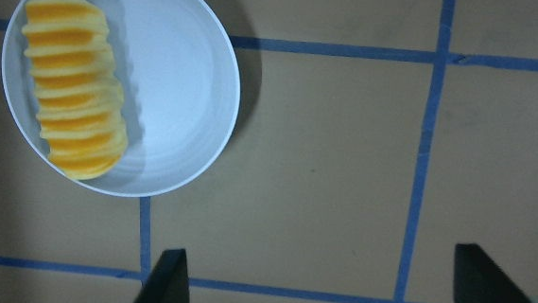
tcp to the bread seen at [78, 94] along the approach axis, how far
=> 7.5 inches from the fingertips.
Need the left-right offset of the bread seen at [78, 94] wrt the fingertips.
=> It's 6.9 inches left.
